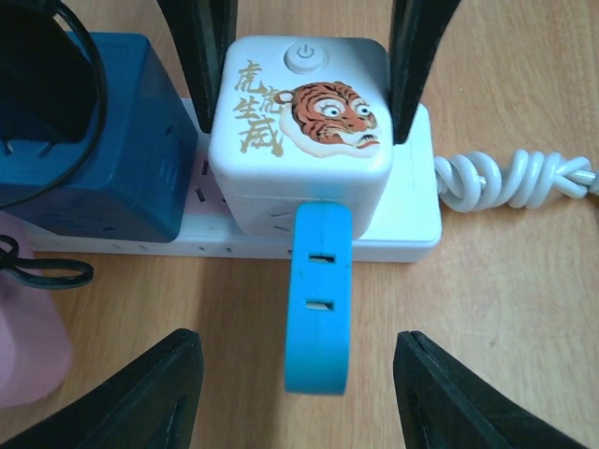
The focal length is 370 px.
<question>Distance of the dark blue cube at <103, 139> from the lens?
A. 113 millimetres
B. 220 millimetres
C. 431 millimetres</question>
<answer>A</answer>
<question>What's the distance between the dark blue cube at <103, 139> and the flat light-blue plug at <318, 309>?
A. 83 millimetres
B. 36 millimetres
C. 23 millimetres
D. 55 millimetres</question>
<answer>A</answer>
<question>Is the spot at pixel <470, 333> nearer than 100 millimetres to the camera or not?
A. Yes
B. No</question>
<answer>B</answer>
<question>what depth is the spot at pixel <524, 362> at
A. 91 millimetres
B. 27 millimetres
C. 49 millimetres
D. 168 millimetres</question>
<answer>D</answer>
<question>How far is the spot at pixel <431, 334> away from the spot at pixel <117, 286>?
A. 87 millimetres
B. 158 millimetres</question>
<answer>B</answer>
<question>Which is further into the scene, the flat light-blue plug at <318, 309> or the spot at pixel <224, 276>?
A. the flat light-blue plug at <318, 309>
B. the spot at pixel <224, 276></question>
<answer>B</answer>
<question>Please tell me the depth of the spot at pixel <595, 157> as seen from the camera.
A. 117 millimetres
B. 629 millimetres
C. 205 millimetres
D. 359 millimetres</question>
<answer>C</answer>
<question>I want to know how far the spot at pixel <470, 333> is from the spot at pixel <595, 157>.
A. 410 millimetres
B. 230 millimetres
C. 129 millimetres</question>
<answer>C</answer>
